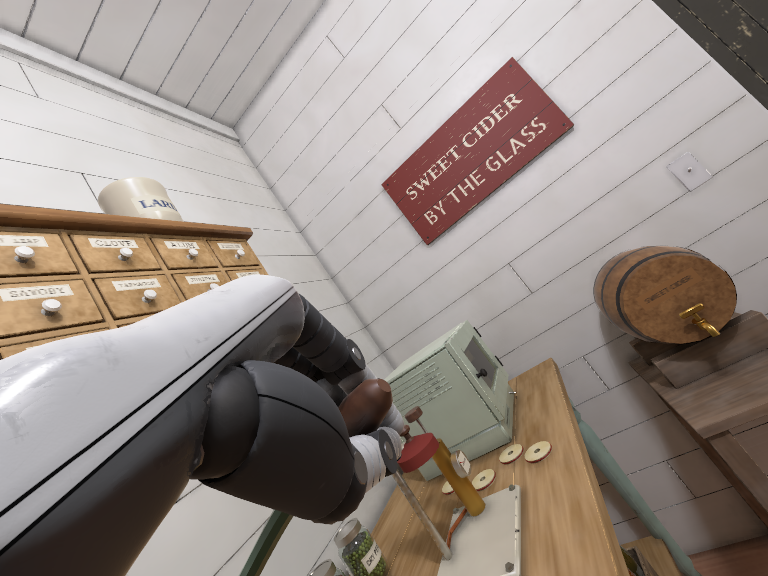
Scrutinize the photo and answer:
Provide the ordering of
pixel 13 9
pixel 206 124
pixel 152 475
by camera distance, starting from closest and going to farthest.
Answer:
pixel 152 475
pixel 13 9
pixel 206 124

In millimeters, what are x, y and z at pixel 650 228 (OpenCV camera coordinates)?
(942, -210, 1142)

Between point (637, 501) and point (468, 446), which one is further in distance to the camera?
point (637, 501)

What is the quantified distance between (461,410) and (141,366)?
932 millimetres

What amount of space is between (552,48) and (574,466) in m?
1.39

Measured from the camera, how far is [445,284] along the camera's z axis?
144.3 cm

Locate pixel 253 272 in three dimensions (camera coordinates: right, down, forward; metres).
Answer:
(-0.368, -0.044, 0.911)

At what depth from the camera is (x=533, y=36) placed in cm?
122.2

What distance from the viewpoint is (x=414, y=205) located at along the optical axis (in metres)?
1.44

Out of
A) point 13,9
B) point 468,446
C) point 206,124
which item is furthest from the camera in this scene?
point 206,124

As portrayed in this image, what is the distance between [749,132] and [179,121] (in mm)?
2169

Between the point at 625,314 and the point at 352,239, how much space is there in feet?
3.71

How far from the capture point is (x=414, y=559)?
68.7 cm

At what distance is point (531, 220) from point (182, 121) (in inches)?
64.02

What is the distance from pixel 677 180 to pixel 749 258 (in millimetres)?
333

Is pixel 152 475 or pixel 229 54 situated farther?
pixel 229 54

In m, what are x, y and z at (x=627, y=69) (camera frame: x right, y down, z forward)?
(0.847, -0.760, 1.124)

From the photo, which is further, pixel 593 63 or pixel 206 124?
pixel 206 124

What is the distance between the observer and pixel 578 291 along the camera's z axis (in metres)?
1.25

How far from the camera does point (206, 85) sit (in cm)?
153.4

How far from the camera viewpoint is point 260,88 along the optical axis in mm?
1716

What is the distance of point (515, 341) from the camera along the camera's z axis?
135.2 cm

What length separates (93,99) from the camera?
1152 mm
